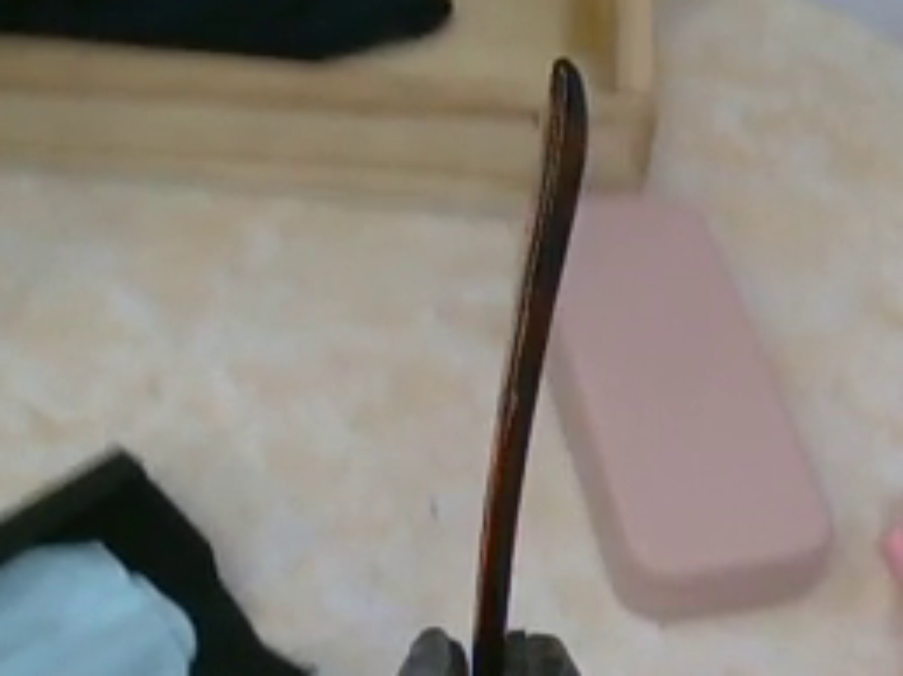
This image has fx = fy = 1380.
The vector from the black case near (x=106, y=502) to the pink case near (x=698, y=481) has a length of 180 millimetres.
